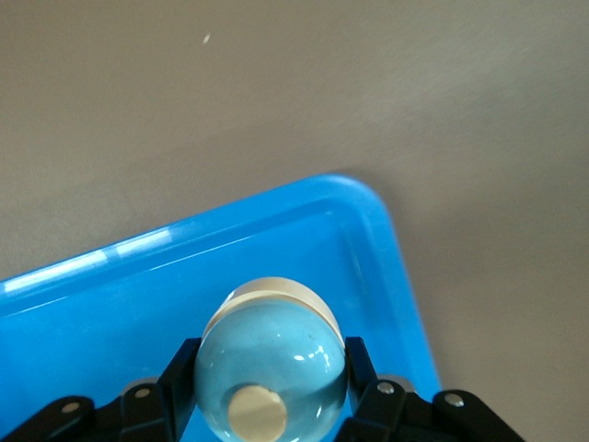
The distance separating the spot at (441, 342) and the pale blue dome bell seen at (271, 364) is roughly 17 centimeters.
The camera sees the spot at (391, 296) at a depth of 21 centimeters.
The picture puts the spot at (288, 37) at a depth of 22 centimeters.
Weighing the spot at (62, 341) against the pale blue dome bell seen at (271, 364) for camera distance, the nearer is the pale blue dome bell seen at (271, 364).
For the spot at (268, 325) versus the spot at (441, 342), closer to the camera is the spot at (268, 325).
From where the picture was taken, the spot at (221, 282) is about 24 centimeters away.
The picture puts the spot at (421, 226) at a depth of 23 centimeters.
